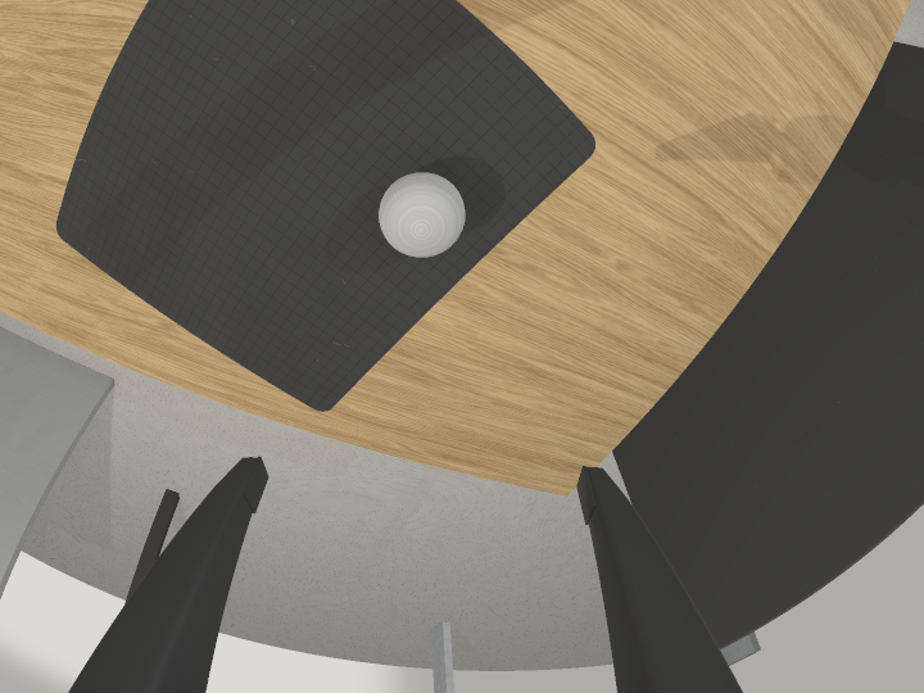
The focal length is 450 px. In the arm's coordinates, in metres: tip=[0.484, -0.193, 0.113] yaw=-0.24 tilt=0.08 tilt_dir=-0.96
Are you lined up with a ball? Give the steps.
Ball: pixel (421, 214)
Going straight down, the gripper lands at: (422, 223)
Error right in the image ≈ 0.000 m
Error up in the image ≈ 0.006 m
Image right, in the arm's axes = (cos(yaw), sin(yaw)) = (cos(-0.24), sin(-0.24)) = (0.971, -0.238)
Image up, in the arm's axes = (-sin(yaw), cos(yaw)) = (0.238, 0.971)
Move = error right × image right + error up × image up = 0.000 × (0.971, -0.238) + 0.006 × (0.238, 0.971) = (0.001, 0.006) m
Goal = tip + move = (0.484, -0.193) + (0.001, 0.006) = (0.485, -0.187) m
Length of the move = √(0.001² + 0.006²) = 0.006 m
Lined up (within 0.02 m)? 0.006 < 0.02, so yes
